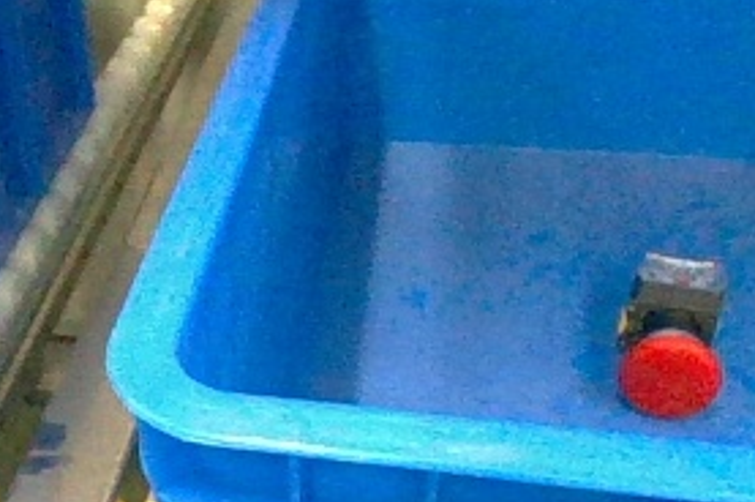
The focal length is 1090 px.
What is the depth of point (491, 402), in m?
0.467
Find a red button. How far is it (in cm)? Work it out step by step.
Pixel: (669, 372)
Opposite edges: (620, 375), (723, 375)
Span in the image = 723 - 620 = 103 px
Real span: about 4.0 cm
Depth = focal length * real span / span in the image = 1090 * 4.0 / 103 = 42.3 cm
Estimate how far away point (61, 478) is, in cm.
41.7
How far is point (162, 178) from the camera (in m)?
0.627
